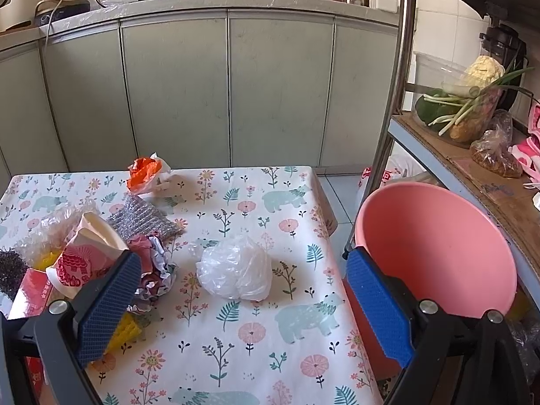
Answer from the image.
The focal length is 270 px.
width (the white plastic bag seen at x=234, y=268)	6.5 cm
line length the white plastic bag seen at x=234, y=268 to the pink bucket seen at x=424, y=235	29.8 cm
